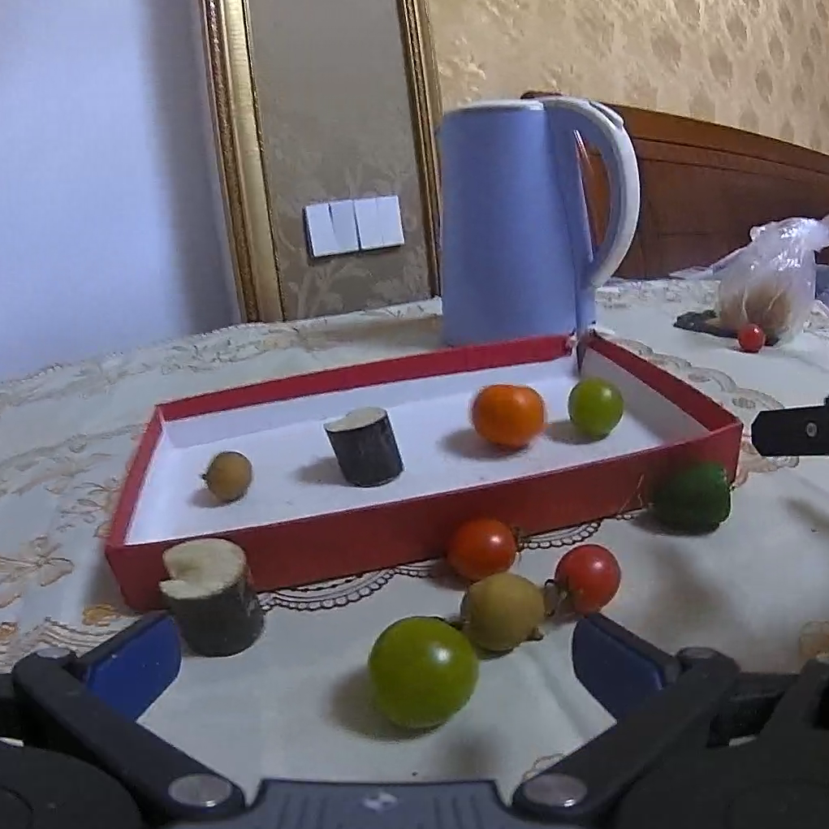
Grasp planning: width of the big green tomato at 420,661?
0.034 meters.

